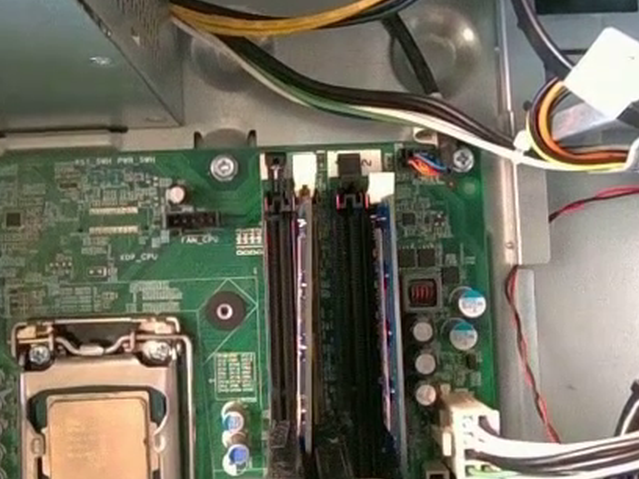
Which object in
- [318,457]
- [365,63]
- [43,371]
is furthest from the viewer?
[365,63]

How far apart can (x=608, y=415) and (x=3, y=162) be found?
21.0 centimetres

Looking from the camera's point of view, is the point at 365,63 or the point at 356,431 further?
the point at 365,63

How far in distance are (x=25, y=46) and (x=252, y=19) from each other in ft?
0.236

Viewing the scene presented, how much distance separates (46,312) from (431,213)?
12.1 centimetres

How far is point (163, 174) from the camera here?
0.187 meters

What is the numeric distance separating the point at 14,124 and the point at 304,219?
0.304ft

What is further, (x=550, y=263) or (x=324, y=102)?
(x=550, y=263)

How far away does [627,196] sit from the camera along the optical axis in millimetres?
214

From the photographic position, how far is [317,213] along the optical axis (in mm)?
180

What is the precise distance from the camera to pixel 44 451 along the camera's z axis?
0.587 feet

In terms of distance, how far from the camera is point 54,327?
18.2 centimetres

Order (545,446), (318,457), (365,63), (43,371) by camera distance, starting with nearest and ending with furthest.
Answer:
1. (318,457)
2. (545,446)
3. (43,371)
4. (365,63)

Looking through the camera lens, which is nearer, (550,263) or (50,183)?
(50,183)

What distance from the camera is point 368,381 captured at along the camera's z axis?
0.180 meters

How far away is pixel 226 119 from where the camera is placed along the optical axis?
19.8 cm

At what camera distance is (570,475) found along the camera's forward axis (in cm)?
15.3

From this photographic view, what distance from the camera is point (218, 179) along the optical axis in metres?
0.188

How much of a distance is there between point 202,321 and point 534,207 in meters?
0.110

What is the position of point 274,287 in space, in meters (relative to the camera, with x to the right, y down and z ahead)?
(-0.013, 0.013, 0.177)

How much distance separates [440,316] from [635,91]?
8.7cm

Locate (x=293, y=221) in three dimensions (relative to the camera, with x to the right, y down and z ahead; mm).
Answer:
(-7, -5, 173)

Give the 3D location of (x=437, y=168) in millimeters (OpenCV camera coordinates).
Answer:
(33, -20, 178)
